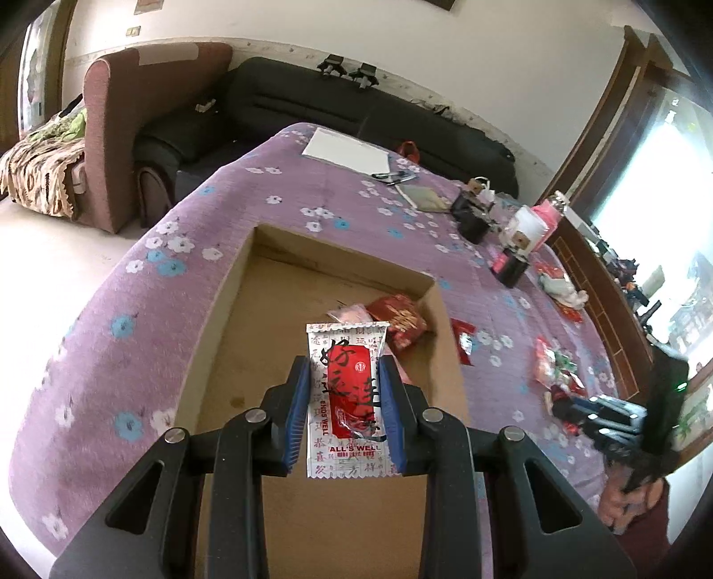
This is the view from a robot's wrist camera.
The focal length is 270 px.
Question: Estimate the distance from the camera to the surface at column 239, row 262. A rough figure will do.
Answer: 23 cm, roughly.

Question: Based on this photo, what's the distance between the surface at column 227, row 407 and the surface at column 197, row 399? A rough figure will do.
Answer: I'd say 2 cm.

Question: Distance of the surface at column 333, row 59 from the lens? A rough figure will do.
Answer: Somewhere near 114 cm.

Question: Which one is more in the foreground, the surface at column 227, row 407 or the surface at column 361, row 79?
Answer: The surface at column 227, row 407 is nearer.

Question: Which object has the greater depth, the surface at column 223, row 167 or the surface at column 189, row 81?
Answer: The surface at column 189, row 81.

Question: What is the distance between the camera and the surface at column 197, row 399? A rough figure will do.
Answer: It's roughly 16 cm from the lens.

